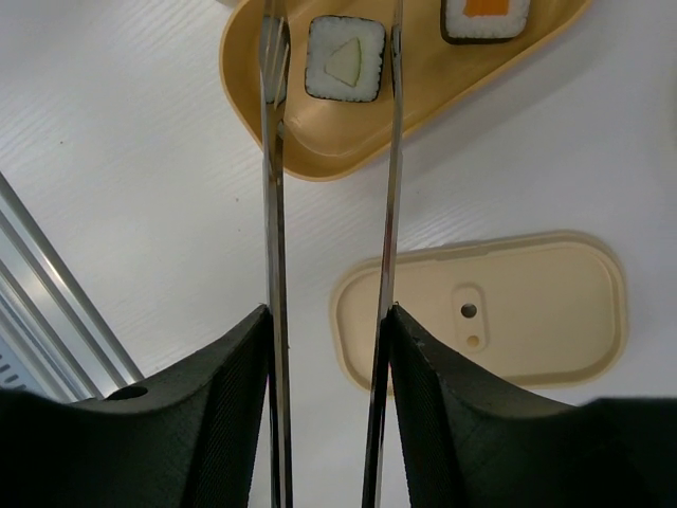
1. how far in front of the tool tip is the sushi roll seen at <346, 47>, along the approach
Around 144 millimeters to go.
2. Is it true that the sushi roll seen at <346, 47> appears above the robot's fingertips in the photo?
Yes.
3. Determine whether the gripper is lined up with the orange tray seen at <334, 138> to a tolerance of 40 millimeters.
yes
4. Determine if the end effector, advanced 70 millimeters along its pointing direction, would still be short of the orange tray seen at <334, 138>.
yes
